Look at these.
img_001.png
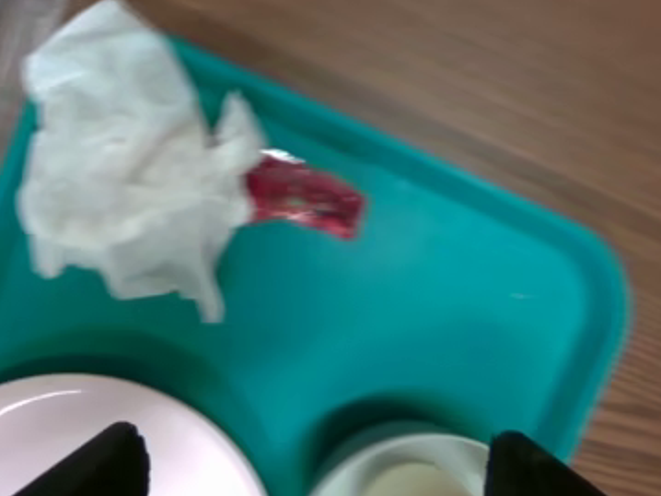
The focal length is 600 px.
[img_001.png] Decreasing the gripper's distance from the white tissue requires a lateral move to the left.
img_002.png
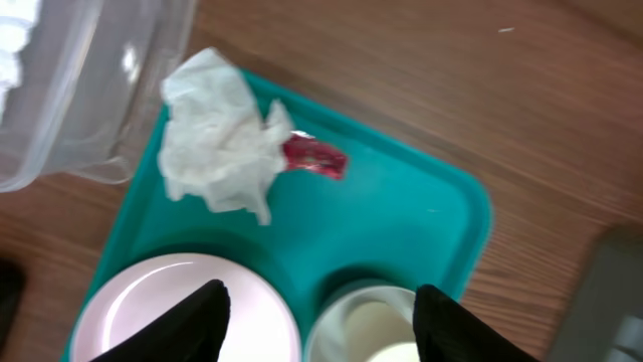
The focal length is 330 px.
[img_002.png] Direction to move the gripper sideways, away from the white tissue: right.
